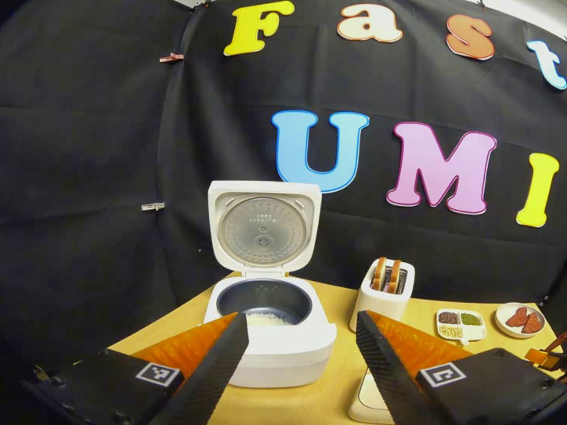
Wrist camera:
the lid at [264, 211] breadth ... 23.9 centimeters
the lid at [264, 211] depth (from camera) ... 52.8 centimeters
